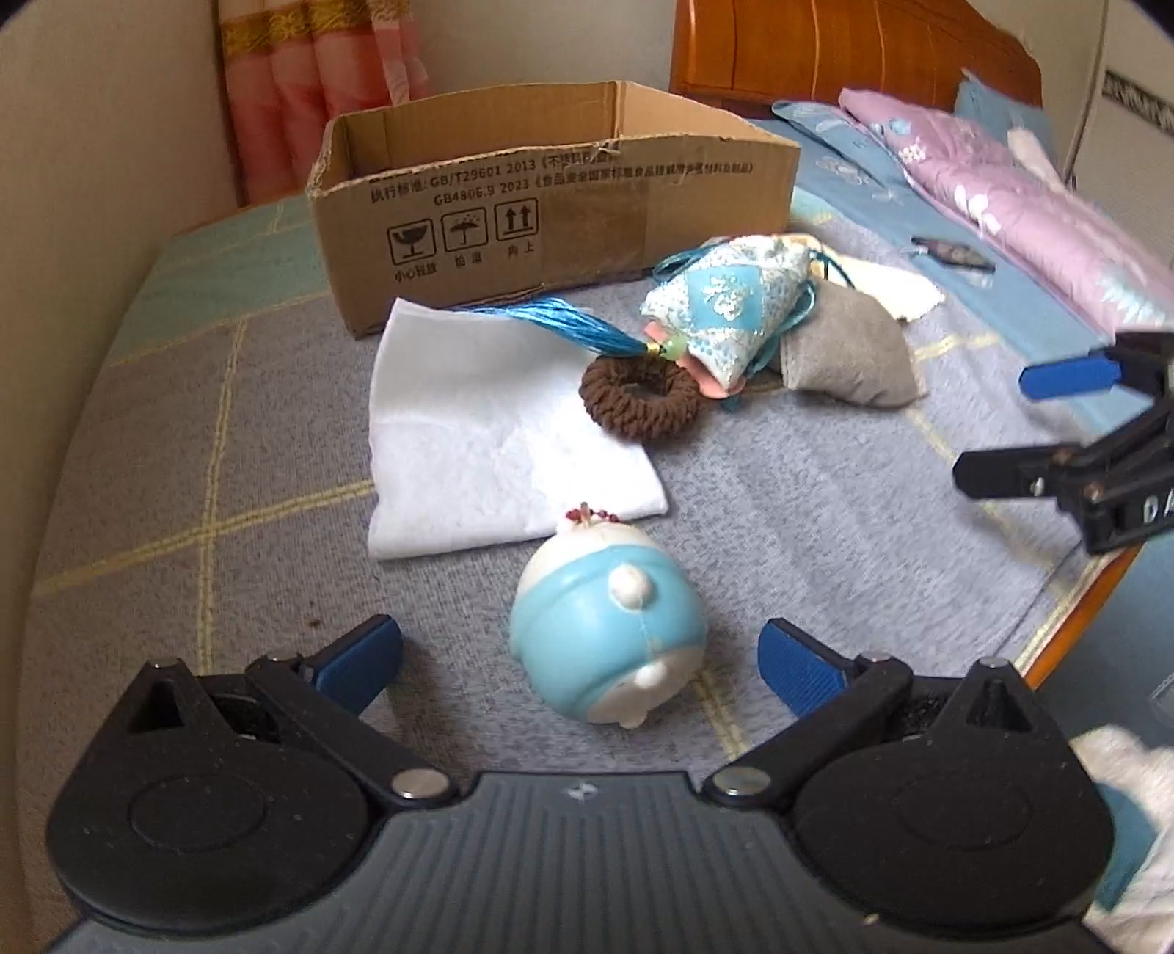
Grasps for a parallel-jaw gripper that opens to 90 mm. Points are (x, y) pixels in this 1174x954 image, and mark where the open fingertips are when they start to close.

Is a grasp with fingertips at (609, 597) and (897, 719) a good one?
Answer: No

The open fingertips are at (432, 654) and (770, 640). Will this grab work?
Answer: Yes

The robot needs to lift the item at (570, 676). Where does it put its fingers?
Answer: [[474, 625], [737, 647]]

